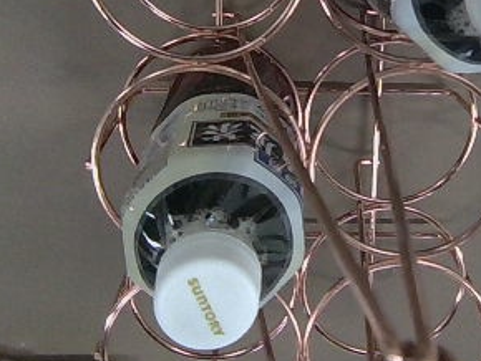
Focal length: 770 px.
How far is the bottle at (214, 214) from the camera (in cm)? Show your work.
Real size ≈ 6.3 cm
Edges: (133, 184), (302, 248)
Apparent size = √((302 - 133)² + (248 - 184)²) = 181 px
Distance from the camera = focal length × real size / apparent size = 770 × 6.3 / 181 = 26.8 cm
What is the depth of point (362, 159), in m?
0.45
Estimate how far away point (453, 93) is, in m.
0.44
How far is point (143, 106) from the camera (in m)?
0.43
